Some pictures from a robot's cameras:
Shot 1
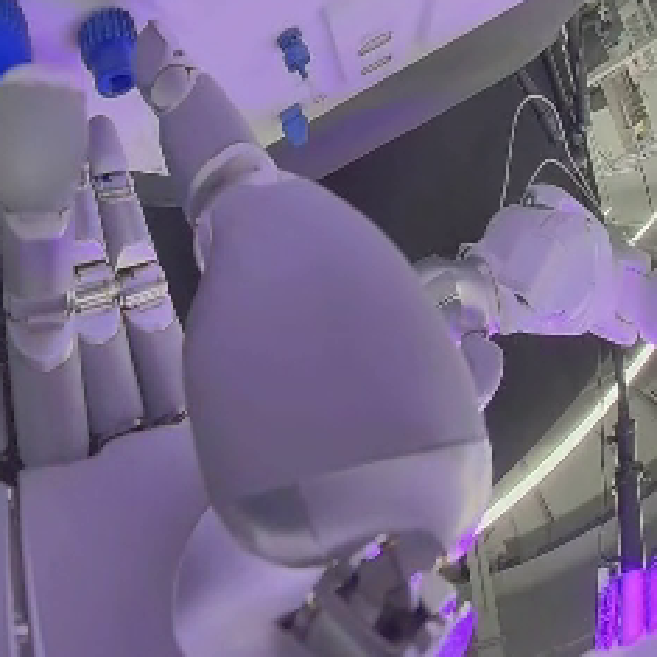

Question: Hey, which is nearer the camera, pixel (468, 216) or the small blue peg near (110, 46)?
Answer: the small blue peg near (110, 46)

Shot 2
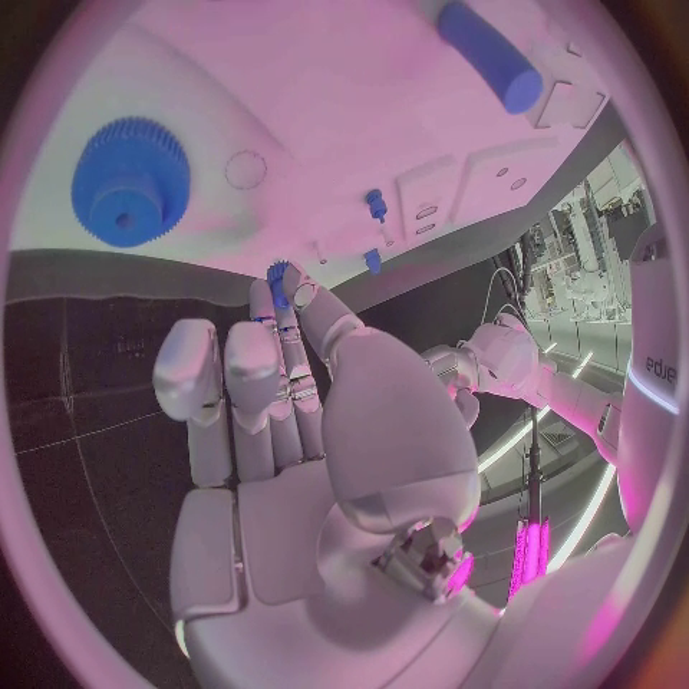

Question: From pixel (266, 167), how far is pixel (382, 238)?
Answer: 0.169 m

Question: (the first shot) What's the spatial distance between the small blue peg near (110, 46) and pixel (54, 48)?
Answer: 0.025 m

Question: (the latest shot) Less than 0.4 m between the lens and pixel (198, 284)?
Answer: yes

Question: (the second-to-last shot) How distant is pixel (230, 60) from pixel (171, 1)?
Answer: 0.067 m

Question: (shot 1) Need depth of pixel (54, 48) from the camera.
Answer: 0.090 m

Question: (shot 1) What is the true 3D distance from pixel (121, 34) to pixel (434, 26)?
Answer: 0.230 m

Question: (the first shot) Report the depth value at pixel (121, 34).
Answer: 0.094 m

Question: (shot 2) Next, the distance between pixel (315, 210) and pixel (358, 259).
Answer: 0.131 m

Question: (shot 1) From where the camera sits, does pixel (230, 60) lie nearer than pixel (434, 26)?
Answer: yes

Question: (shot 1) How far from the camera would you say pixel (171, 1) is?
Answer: 0.099 m

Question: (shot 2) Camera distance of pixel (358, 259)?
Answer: 0.262 m

